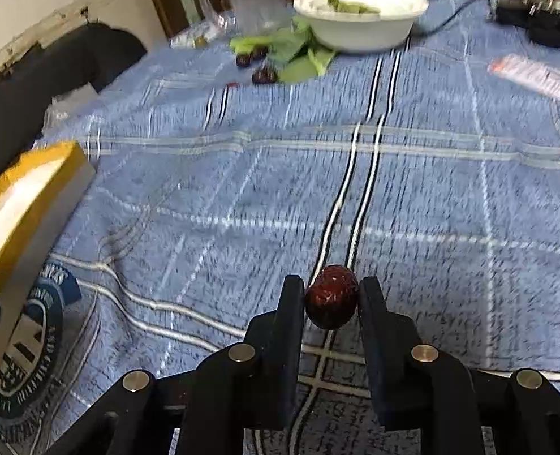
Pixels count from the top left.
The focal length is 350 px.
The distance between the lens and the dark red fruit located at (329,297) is 112 mm.
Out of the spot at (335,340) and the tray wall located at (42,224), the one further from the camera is the tray wall located at (42,224).
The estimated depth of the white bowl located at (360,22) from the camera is 287 mm.
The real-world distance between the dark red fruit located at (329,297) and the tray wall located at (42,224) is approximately 265 mm.
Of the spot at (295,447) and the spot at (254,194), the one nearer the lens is the spot at (295,447).
